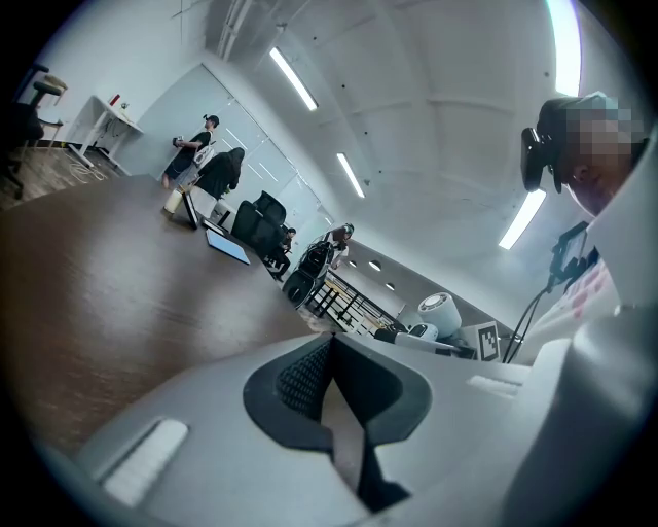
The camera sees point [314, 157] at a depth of 3.7 metres.
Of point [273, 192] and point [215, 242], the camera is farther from point [273, 192].
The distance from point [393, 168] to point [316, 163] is 2.0 metres.
